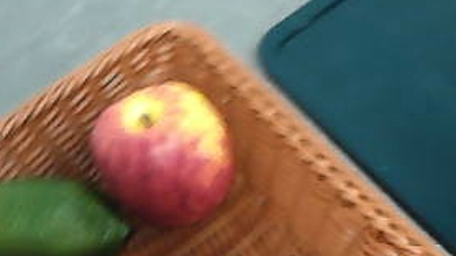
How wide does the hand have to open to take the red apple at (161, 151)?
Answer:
0.069 meters, roughly.
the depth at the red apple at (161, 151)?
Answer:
Close to 0.374 meters.
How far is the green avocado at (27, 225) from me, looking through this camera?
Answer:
0.383 meters or so.
